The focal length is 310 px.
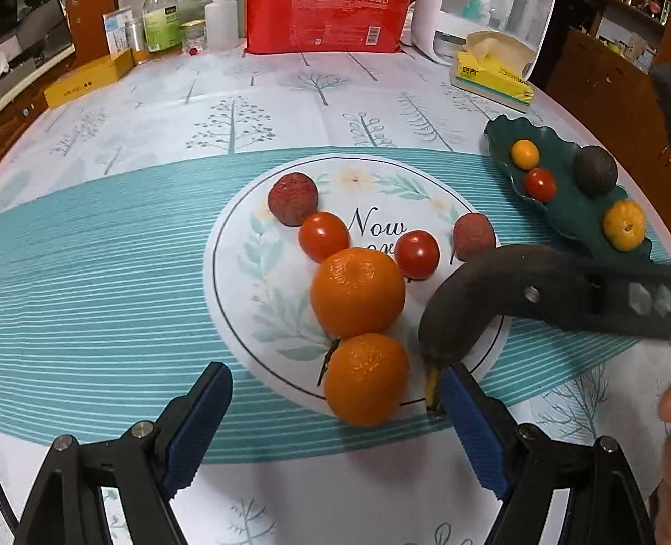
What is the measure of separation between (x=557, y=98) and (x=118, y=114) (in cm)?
238.3

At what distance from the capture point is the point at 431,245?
0.559ft

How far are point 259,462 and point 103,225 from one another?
203 mm

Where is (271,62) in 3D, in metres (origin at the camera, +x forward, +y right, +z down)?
(0.391, -0.097, -0.326)

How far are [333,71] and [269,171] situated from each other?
0.861 ft

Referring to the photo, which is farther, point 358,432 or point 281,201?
point 281,201

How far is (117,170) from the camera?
224 millimetres

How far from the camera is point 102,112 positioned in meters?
0.303

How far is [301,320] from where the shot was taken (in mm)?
161

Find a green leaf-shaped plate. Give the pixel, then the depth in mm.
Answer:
(581, 212), 248 mm

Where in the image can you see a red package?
(327, 16)

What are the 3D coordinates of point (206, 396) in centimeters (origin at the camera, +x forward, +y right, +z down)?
(8.7, -4.1, 3.9)

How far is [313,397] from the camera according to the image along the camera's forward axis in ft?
0.455

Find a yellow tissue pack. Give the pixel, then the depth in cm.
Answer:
[493,74], 36.1 cm

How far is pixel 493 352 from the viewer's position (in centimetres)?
16.0

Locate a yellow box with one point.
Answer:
(84, 81)

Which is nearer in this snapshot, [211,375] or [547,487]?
[547,487]

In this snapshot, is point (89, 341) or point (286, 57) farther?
point (286, 57)

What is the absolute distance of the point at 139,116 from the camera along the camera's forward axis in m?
0.285

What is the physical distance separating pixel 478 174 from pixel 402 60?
34.8 cm

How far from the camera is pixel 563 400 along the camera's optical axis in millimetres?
143

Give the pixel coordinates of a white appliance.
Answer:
[480,1]

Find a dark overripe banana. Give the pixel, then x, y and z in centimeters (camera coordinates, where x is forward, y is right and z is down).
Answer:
[465, 307], at (13.1, 5.9, 1.5)
